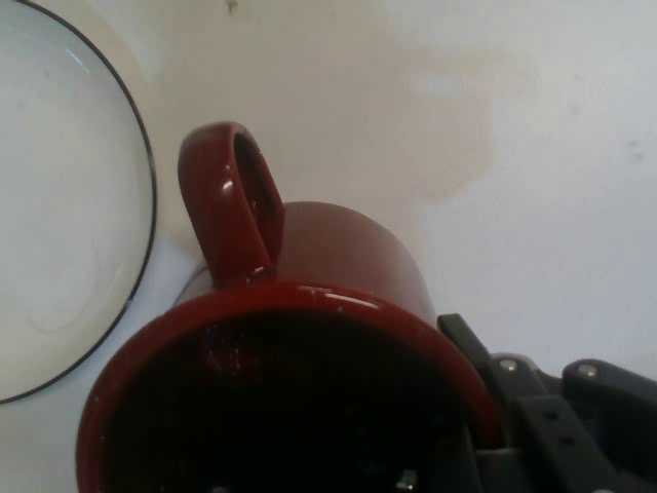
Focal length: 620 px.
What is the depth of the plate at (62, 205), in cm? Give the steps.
Physical size ≈ 15.5 cm
Opposite edges: (79, 32), (79, 365)
Size in pixels = 365 - 32 = 333 px
Depth = focal length × physical size / size in pixels = 620 × 15.5 / 333 = 28.9 cm
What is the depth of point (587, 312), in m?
0.285
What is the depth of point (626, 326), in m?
0.284
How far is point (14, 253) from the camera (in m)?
0.300
